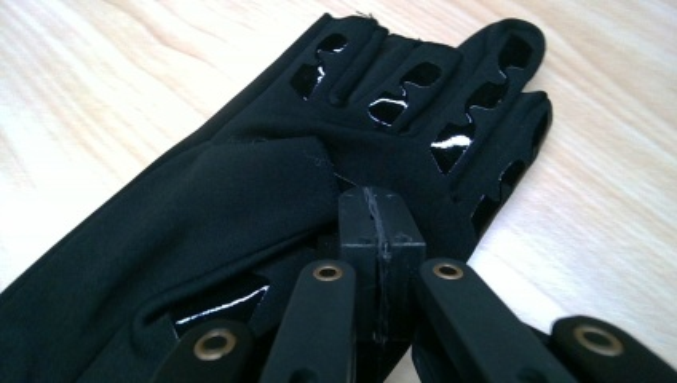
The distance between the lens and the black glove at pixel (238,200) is 97 mm.
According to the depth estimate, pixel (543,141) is 127 mm from the camera.
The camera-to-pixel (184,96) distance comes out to 140 mm.
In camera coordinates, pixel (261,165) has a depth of 102 mm.
